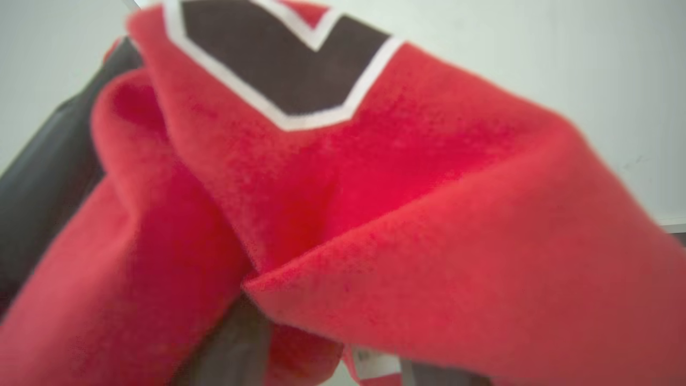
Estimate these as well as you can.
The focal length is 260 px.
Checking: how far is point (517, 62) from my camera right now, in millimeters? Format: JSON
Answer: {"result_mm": 399}
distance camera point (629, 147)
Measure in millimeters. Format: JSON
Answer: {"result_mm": 380}
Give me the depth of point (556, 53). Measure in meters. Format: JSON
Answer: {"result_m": 0.366}
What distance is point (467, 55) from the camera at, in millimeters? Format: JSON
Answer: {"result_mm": 434}
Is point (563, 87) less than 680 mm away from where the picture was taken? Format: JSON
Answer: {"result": true}
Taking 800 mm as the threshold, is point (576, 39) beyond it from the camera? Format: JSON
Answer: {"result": false}
